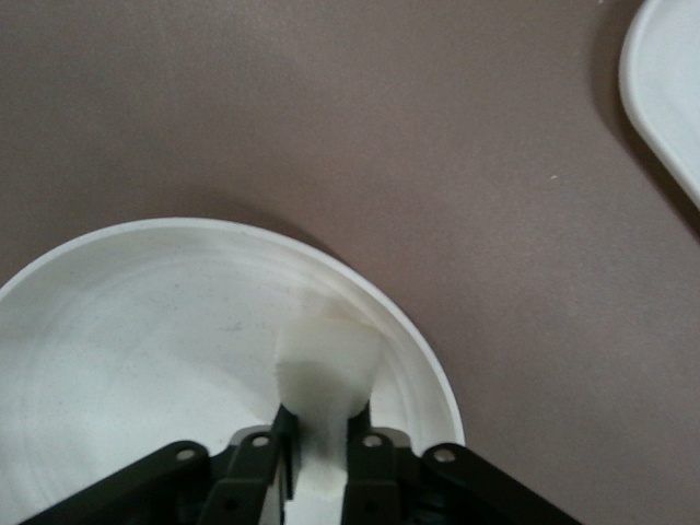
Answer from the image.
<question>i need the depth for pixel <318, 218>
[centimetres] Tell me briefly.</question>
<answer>Estimated at 16.1 cm.</answer>
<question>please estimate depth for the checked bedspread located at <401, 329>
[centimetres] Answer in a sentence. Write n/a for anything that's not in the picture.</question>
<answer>n/a</answer>
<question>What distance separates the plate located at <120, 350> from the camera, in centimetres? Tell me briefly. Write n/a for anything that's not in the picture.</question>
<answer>Roughly 16.9 cm from the viewpoint.</answer>
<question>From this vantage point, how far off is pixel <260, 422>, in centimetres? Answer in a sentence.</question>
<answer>It's 17.6 cm away.</answer>
